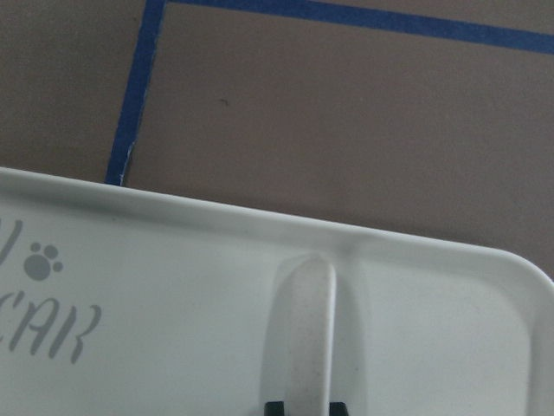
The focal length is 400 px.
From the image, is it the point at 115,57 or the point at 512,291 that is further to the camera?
the point at 115,57

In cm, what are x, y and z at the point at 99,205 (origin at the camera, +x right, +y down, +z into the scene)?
(-7.5, -0.2, 17.1)

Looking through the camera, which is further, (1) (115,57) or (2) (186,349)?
(1) (115,57)

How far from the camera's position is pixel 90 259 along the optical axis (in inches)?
6.73

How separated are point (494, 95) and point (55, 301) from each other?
0.213m

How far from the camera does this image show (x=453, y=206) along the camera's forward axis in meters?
0.177

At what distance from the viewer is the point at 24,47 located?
19.0cm

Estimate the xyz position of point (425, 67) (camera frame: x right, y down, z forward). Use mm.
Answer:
(69, -66, 187)

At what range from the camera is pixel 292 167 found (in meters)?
0.180

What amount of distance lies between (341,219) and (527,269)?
7.6 cm

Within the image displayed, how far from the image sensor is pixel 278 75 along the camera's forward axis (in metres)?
0.187

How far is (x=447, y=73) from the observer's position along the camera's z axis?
7.33 inches

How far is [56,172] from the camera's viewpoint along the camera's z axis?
0.592 feet

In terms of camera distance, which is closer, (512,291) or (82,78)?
(512,291)

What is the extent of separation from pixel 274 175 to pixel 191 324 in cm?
7.3

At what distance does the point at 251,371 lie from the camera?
16.4 centimetres

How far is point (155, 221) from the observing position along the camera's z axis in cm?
17.2

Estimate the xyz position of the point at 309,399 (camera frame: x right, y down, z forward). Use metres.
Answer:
(0.012, 0.072, 0.154)

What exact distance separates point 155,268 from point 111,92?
0.084 metres

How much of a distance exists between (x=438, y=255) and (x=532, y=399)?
0.223 ft

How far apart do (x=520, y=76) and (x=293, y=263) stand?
0.446 ft
